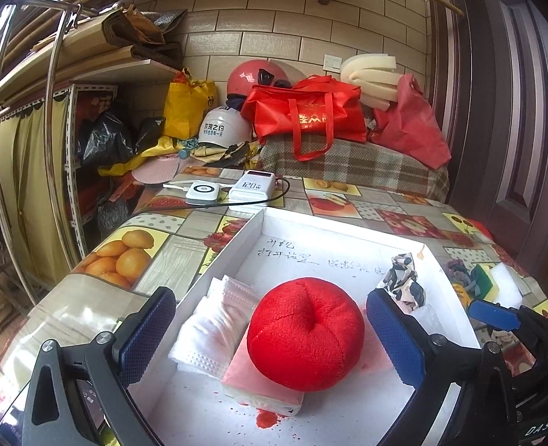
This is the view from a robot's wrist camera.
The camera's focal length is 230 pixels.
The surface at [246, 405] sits 11.7 centimetres from the camera.
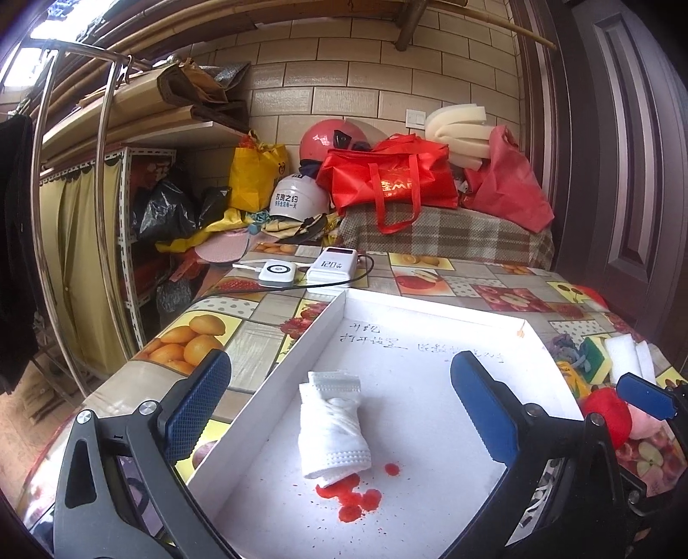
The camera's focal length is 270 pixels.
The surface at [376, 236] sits 76.3 centimetres from the camera.
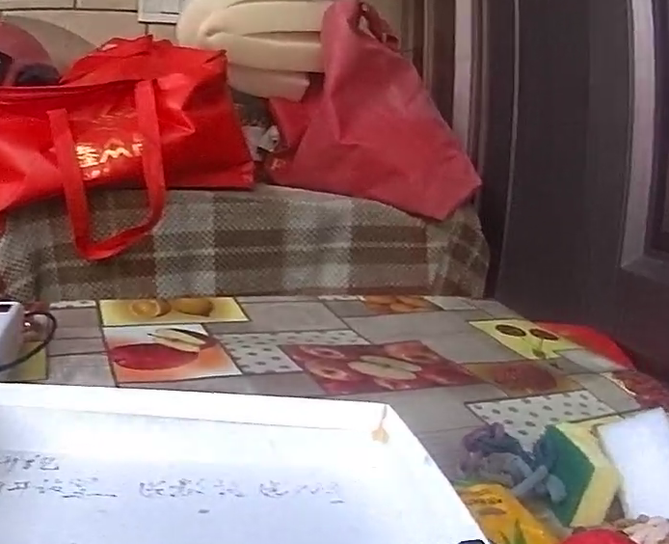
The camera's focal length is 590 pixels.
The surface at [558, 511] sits 32.1 centimetres from the camera.
